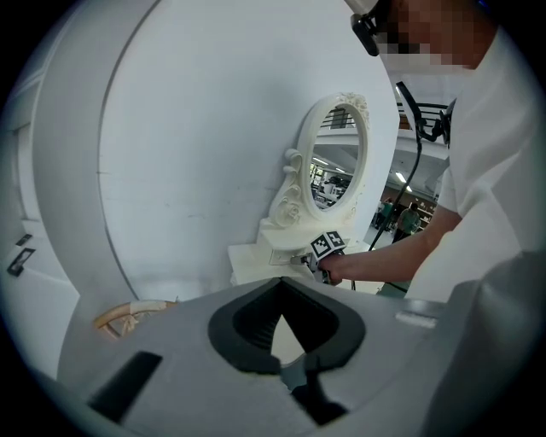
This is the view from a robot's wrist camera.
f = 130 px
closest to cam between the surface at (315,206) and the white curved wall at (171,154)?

The white curved wall at (171,154).

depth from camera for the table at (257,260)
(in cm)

49.8cm.

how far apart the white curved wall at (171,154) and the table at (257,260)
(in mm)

489mm.

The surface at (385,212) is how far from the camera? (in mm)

5293mm.

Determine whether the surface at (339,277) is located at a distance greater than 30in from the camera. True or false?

False.

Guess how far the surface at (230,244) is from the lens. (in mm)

549mm.

